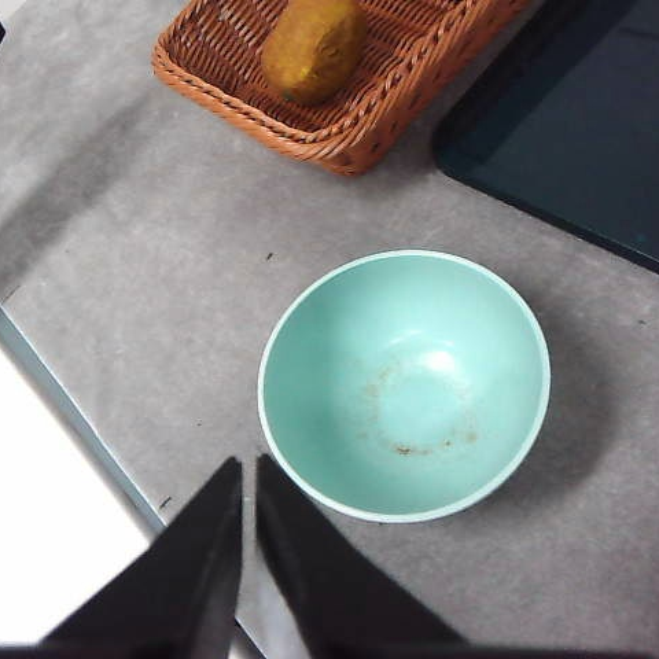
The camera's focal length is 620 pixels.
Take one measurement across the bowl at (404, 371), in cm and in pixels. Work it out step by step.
Physical size ≈ 11.7 cm
Edges: (258, 385), (548, 385)
Size in the image = 548 - 258 = 290 px
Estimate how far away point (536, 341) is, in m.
0.235
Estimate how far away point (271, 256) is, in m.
0.379
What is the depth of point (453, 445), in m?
0.287
